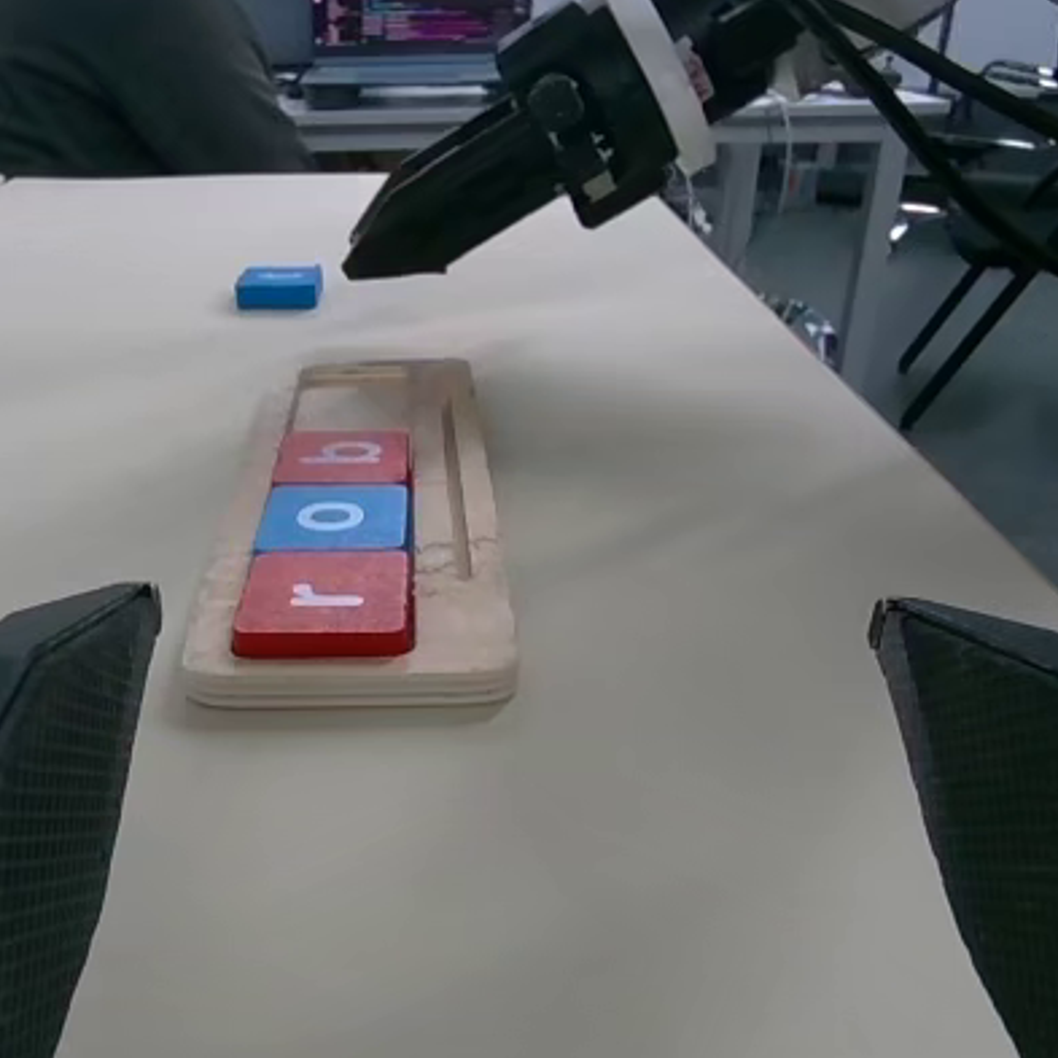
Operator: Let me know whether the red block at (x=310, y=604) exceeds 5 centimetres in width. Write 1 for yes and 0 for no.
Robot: 0
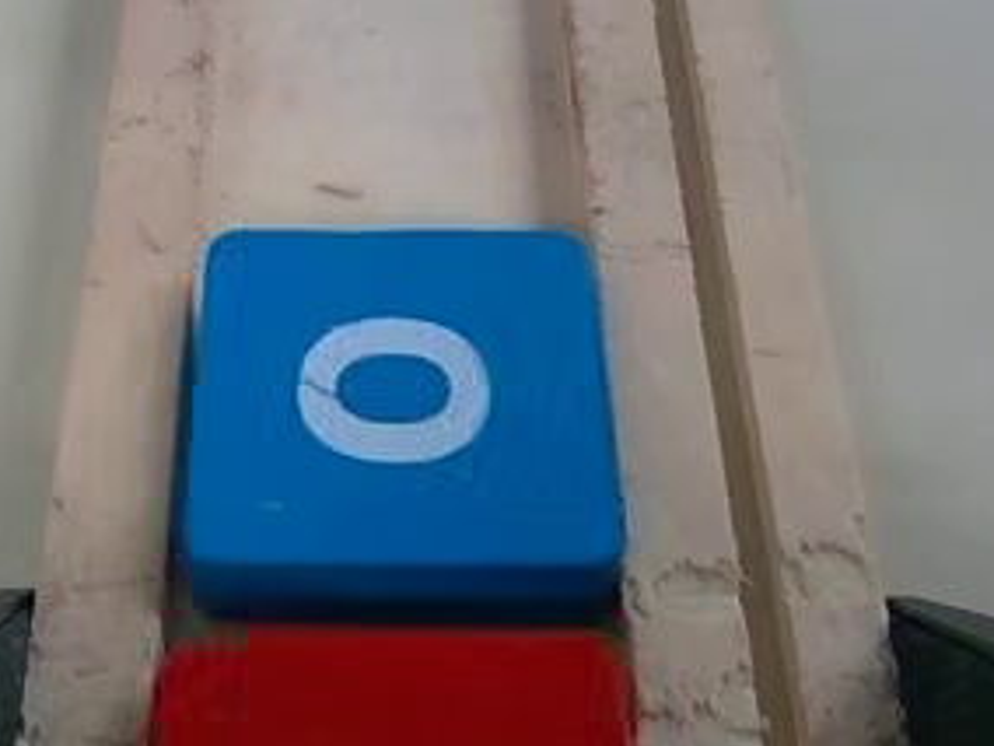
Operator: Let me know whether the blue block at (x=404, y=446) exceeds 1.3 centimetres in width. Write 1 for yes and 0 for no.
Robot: 1
